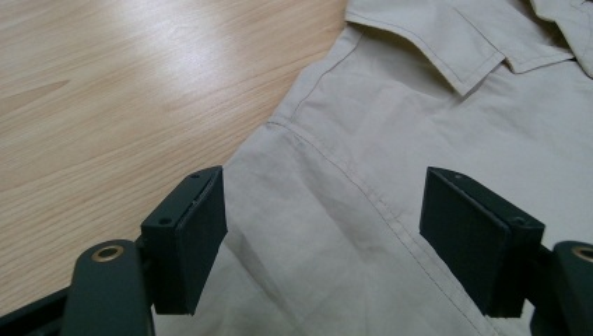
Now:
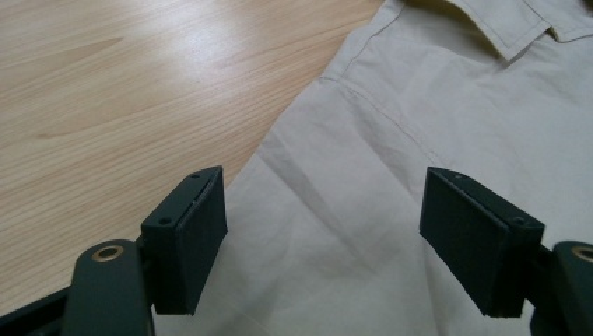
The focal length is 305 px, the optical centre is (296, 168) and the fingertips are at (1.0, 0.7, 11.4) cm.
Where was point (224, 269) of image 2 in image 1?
out of view
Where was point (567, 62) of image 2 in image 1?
[521, 95]
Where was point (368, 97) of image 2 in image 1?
[315, 143]
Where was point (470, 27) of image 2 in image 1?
[425, 60]
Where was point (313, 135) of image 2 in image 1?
[256, 188]
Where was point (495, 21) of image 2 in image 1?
[449, 55]
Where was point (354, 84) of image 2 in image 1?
[302, 129]
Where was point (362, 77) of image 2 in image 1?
[311, 121]
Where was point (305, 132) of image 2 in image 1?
[247, 185]
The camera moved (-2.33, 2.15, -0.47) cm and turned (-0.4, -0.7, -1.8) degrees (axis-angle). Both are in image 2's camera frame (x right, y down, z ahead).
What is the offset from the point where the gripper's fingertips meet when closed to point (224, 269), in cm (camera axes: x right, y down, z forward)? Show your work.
Same point in image 1: out of view, so can't triangulate
Estimated depth ≈ 11.1 cm
Right of the camera = (x - centre x) × depth / focal length = (224 - 296) × 11.1 / 305 = -2.6 cm
Down from the camera = (y - centre y) × depth / focal length = (269 - 168) × 11.1 / 305 = 3.7 cm
Offset = (right, down, depth) - fingertips = (-2.6, 3.7, 11.1) - (1.0, 0.7, 11.4) = (-3.6, 3.0, -0.3) cm
If I closed now, would that point be between the fingertips? no
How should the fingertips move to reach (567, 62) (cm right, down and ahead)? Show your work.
Same point in image 1: (521, 95)
Lens distortion: small
Corrected for the turn = (521, 95) rotated by (0.4, 0.7, 1.8) degrees = (529, 99)
Disparity in x = 529 - 567 = -38 px
Pixels from centre = 529 - 296 = 233 px
Depth = (focal length × move right - pixels from centre × move ahead) / disparity = (305 × (-2.33) - 233 × (-0.47)) / (-38) = (-710.65 - (-109.51)) / (-38) = -601.14 / (-38) = 15.8 cm
Right of the camera ≈ 14.2 cm
Down from the camera ≈ -5.6 cm
Offset = (right, down, depth) - fingertips = (14.2, -5.6, 15.8) - (1.0, 0.7, 11.4) = (13.2, -6.3, 4.4) cm
If I closed now, would that point be between the fingertips? no
